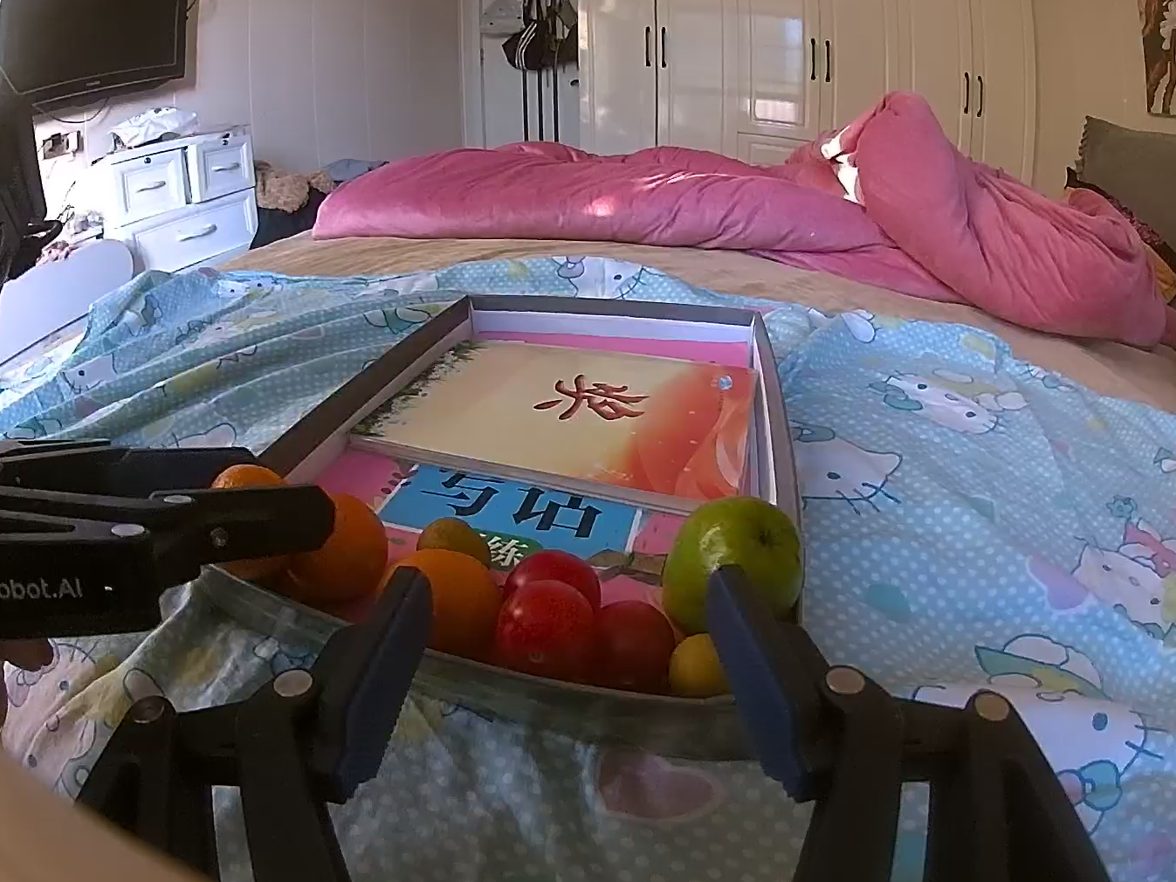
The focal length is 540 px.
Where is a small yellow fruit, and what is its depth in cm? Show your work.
Position in the image: (445, 532)
Opposite edges: (424, 529), (488, 547)
Size in the image = sqrt((488 - 424)^2 + (547 - 529)^2) = 66 px
Actual size ≈ 2.4 cm
Distance from the camera = focal length * actual size / size in the image = 540 * 2.4 / 66 = 19.6 cm
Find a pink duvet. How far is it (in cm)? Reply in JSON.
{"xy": [925, 224], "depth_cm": 51.8}
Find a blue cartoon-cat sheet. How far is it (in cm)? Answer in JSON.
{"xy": [1007, 527], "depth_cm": 18.7}
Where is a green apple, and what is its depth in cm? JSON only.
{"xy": [741, 532], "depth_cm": 13.9}
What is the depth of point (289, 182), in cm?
153.7
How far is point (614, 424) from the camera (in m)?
0.27
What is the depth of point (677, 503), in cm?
22.1
